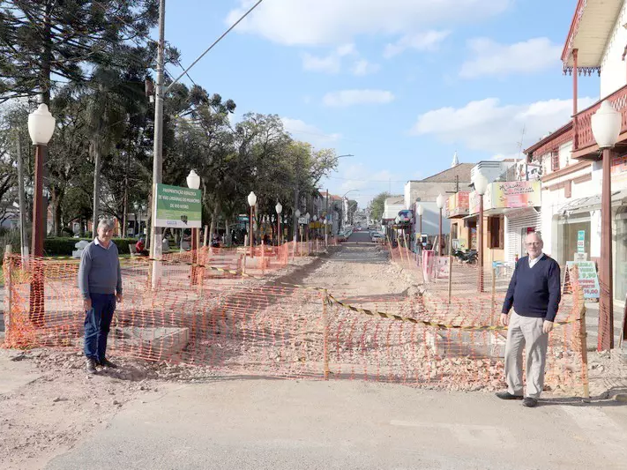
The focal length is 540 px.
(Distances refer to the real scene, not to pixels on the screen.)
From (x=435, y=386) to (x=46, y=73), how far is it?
82.2ft

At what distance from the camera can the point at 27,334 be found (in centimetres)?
710

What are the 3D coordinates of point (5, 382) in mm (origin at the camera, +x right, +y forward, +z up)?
(-3040, 5466, -1456)

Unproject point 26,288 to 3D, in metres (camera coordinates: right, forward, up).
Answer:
(-4.33, 8.33, -0.81)

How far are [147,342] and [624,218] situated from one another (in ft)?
33.9

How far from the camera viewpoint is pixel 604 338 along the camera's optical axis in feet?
23.1

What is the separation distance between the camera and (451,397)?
5.43m

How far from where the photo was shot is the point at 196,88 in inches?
1510

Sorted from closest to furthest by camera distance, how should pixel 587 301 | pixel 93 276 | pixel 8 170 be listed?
1. pixel 93 276
2. pixel 587 301
3. pixel 8 170

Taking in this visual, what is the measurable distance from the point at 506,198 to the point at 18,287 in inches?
630

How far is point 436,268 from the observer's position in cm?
1678

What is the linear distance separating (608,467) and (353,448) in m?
1.78

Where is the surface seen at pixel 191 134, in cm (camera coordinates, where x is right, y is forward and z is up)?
(-818, 3689, 677)

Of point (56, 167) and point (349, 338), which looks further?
point (56, 167)

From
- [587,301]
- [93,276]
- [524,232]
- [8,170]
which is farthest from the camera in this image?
[8,170]

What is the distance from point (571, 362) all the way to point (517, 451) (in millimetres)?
3055

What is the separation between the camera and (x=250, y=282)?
55.4 feet

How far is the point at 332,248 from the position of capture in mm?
56437

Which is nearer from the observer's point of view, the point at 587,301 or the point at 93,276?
the point at 93,276

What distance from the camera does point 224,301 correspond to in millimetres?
12151

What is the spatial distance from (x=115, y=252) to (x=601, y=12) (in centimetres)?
1328

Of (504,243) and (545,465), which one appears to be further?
(504,243)

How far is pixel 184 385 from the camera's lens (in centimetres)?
563
